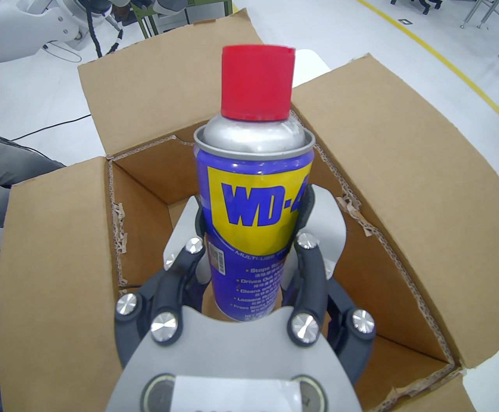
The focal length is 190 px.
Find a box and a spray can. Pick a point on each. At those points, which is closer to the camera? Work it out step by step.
Box: at (87, 232), depth ≈ 17.2 cm
Spray can: at (253, 153), depth ≈ 7.8 cm
Compare the depths: 7.8 < 17.2
Closer to the camera: spray can
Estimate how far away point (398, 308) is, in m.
0.156
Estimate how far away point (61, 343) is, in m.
0.132
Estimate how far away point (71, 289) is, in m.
0.150
